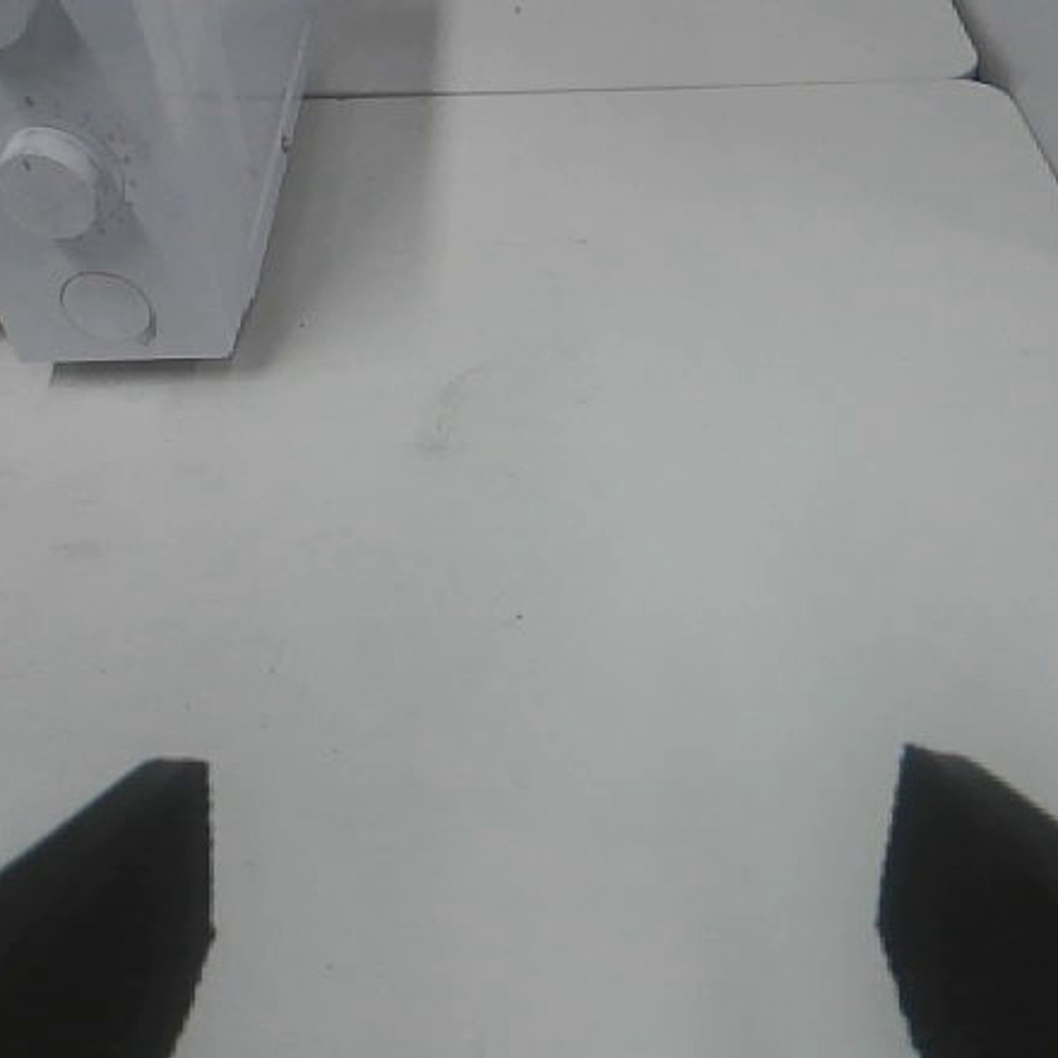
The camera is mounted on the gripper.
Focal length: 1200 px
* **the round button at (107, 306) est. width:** 36 mm
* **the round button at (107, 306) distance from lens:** 498 mm
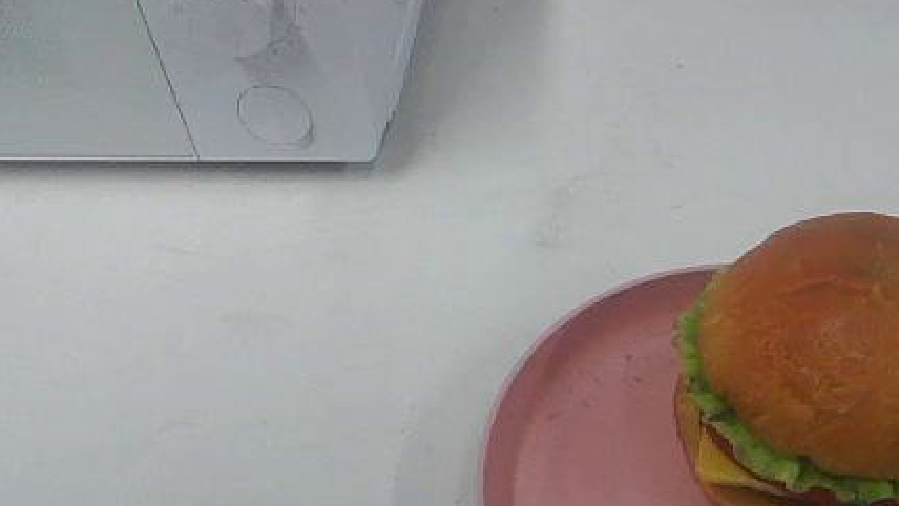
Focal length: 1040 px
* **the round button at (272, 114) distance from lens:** 511 mm
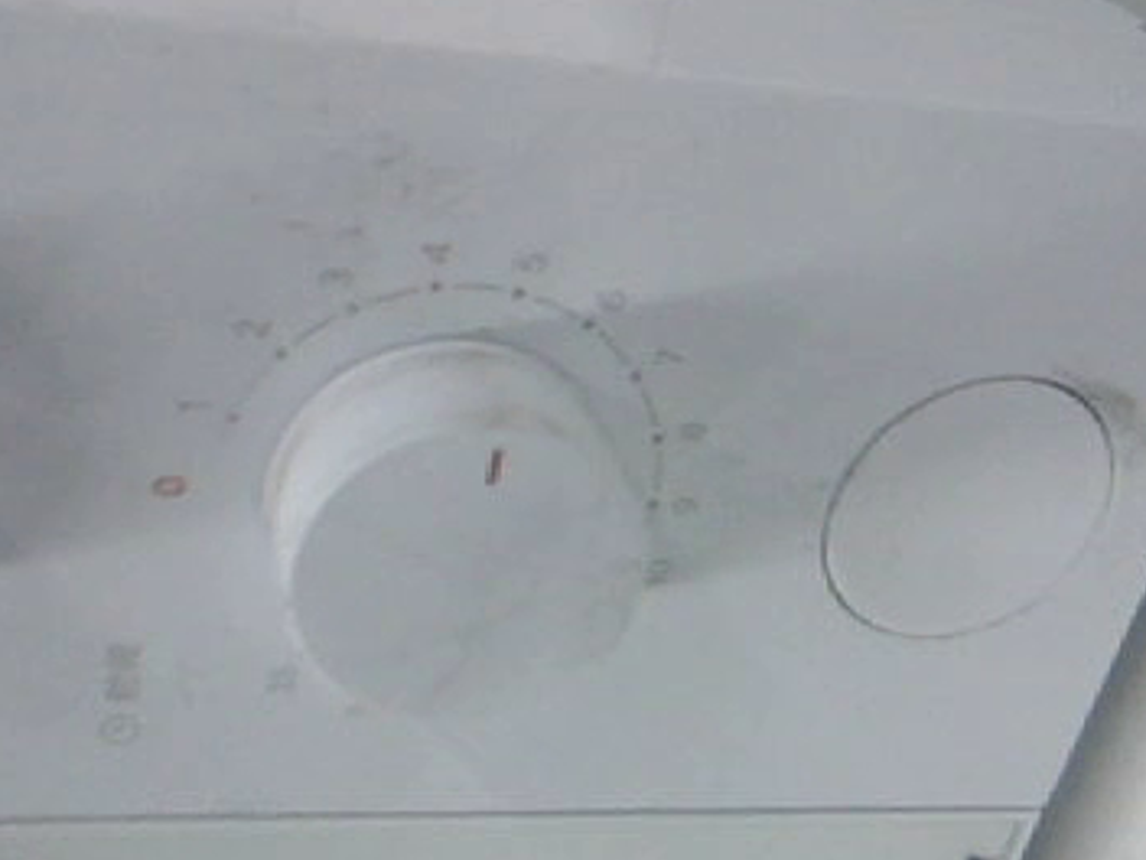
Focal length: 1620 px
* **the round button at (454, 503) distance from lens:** 157 mm
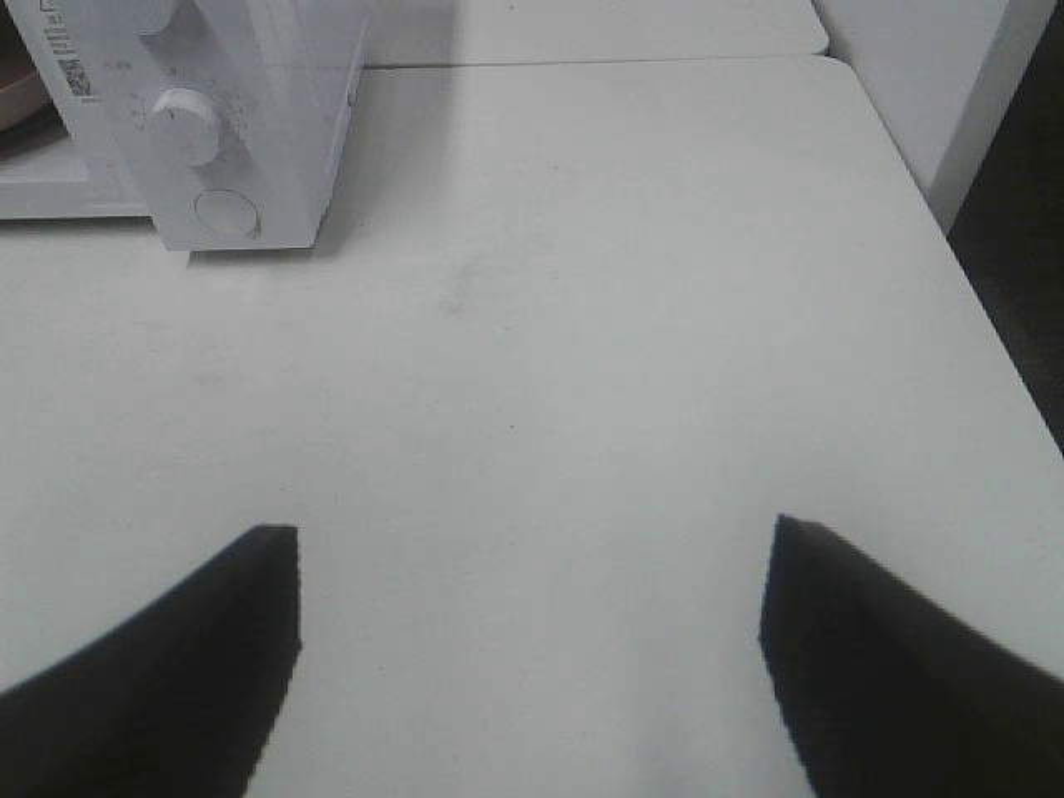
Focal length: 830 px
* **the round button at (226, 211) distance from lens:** 498 mm
